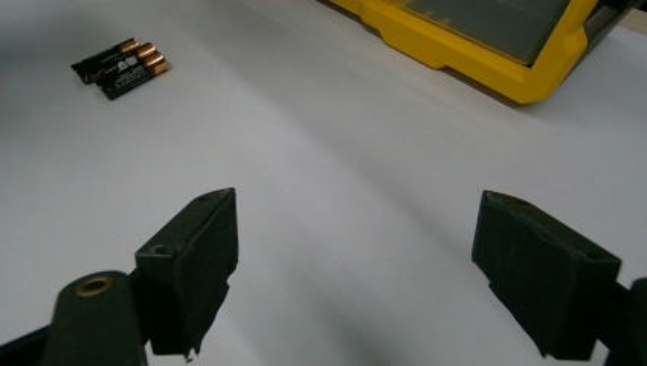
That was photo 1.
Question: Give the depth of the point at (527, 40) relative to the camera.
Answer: 0.203m

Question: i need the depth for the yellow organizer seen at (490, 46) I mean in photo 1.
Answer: 0.222m

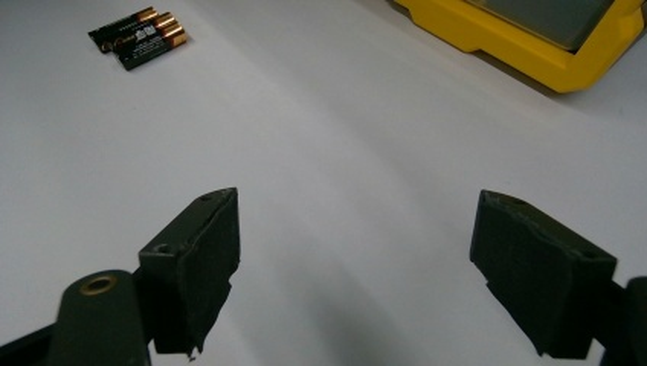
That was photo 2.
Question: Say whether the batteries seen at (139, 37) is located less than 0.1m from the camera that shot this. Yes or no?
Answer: no

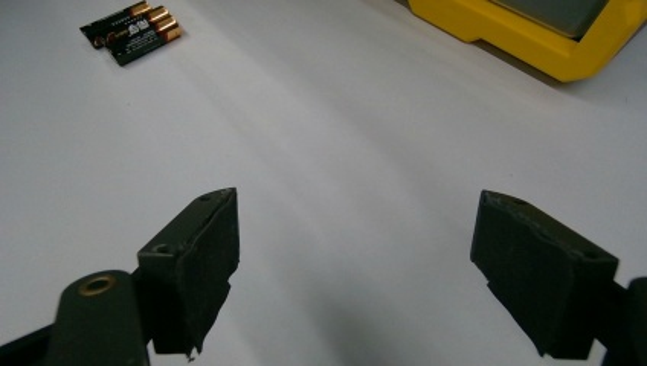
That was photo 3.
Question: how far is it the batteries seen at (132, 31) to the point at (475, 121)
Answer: 0.233m

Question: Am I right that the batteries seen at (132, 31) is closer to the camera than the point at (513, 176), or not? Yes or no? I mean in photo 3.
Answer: no

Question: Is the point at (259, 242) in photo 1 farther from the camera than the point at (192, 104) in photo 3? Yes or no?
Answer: no

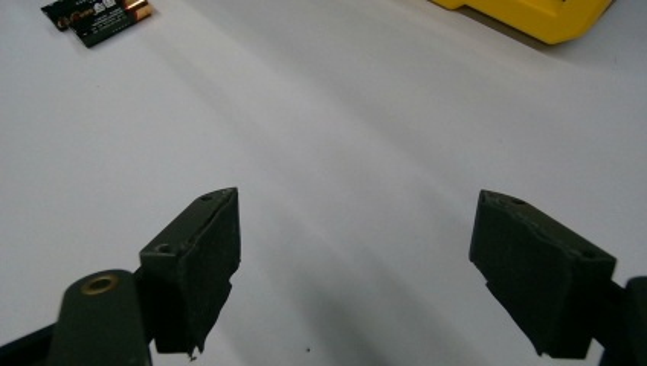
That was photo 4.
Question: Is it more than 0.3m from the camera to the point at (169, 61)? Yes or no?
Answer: no

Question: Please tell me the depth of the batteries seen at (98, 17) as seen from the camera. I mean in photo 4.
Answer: 0.212m

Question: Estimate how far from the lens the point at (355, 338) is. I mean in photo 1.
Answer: 0.143m

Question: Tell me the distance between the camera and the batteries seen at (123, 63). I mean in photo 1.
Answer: 0.241m

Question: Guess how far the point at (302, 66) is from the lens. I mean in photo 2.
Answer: 0.231m

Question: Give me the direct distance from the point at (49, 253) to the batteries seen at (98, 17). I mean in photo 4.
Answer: 0.157m

